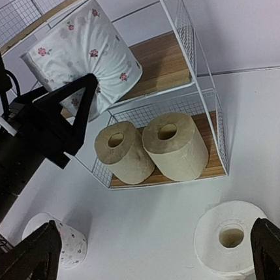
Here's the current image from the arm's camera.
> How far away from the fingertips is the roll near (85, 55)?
roughly 194 mm
